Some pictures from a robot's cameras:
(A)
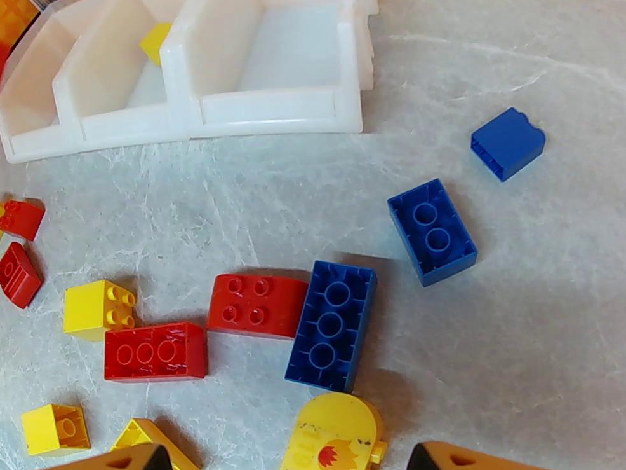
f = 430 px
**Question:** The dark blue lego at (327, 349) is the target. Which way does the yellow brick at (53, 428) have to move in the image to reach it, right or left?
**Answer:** Right.

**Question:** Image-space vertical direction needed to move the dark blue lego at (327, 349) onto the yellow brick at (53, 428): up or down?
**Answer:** Down.

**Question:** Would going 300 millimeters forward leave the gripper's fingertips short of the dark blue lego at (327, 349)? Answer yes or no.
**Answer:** No.

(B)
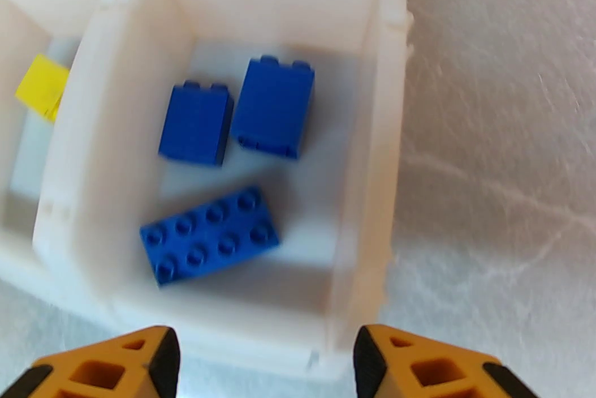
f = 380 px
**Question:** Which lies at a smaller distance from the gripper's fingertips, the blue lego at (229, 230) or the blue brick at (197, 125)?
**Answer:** The blue lego.

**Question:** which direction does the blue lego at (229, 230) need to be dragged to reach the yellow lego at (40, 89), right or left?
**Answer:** Left.

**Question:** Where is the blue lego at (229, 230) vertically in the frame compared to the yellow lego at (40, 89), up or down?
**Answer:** Down.

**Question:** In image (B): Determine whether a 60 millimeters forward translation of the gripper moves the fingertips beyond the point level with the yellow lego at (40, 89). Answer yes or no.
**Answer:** No.

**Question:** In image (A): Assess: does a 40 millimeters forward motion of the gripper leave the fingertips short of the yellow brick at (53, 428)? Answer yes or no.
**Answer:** Yes.

